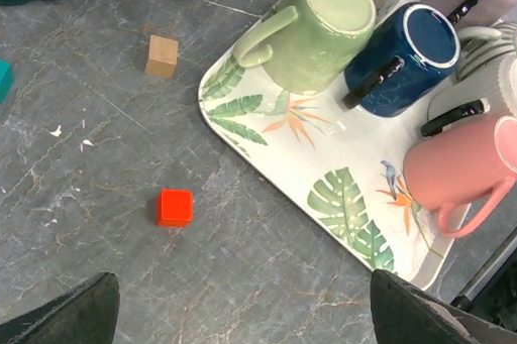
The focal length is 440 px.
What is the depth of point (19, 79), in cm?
35.6
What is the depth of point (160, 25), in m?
0.418
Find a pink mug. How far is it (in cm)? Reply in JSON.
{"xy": [466, 164], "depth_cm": 41.7}
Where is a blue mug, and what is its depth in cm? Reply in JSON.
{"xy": [406, 61], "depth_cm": 41.0}
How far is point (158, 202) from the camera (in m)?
0.365
